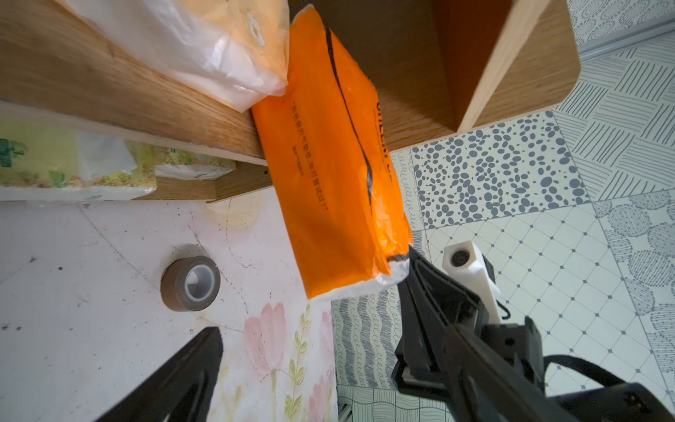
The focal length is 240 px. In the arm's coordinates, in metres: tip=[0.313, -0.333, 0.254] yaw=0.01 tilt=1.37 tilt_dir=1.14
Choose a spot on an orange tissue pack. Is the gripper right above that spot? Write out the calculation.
Orange tissue pack: at (329, 175)
Spot straight below the gripper: (47, 361)
Offset right in the image ≈ -0.001 m
Offset up in the image ≈ 0.082 m
Image right, in the arm's axes = (cos(yaw), sin(yaw)) = (cos(0.01), sin(0.01)) = (1.000, 0.010)
Image up, in the arm's axes = (-sin(yaw), cos(yaw)) = (-0.010, 1.000)
Move = offset right × image right + offset up × image up = -0.001 × (1.000, 0.010) + 0.082 × (-0.010, 1.000) = (-0.002, 0.082) m
Target = tip + move = (0.313, -0.333) + (-0.002, 0.082) = (0.311, -0.251) m
Distance to move = √((-0.002)² + 0.082²) = 0.082 m
Lined up (within 0.02 m)? 0.082 ≥ 0.02, so no
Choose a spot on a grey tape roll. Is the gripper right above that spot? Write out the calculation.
Grey tape roll: at (190, 283)
Spot straight below the gripper: (47, 361)
Offset right in the image ≈ 0.071 m
Offset up in the image ≈ 0.072 m
Image right, in the arm's axes = (cos(yaw), sin(yaw)) = (cos(0.01), sin(0.01)) = (1.000, 0.010)
Image up, in the arm's axes = (-sin(yaw), cos(yaw)) = (-0.010, 1.000)
Move = offset right × image right + offset up × image up = 0.071 × (1.000, 0.010) + 0.072 × (-0.010, 1.000) = (0.070, 0.073) m
Target = tip + move = (0.313, -0.333) + (0.070, 0.073) = (0.383, -0.260) m
Distance to move = √(0.070² + 0.073²) = 0.101 m
Lined up (within 0.02 m)? 0.101 ≥ 0.02, so no
